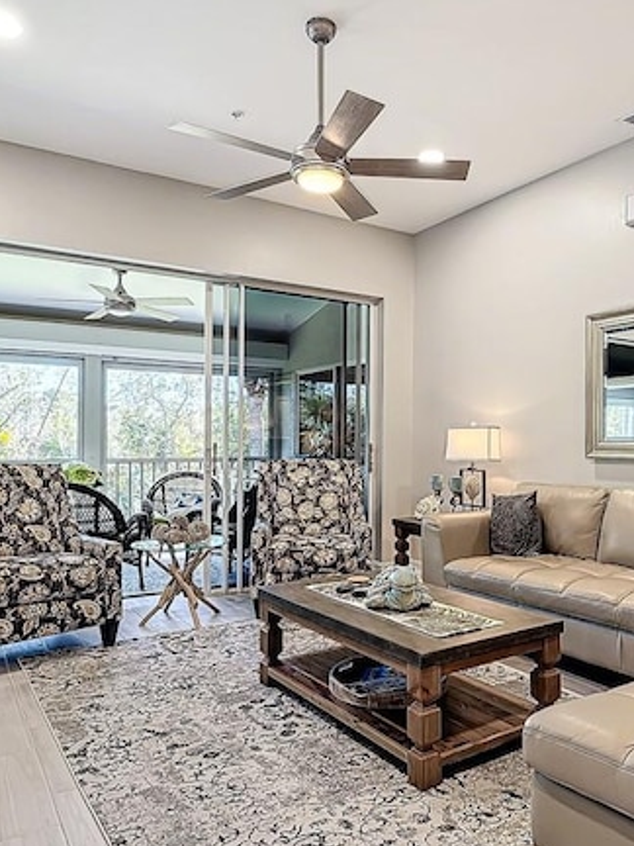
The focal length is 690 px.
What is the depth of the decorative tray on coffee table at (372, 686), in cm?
276.8
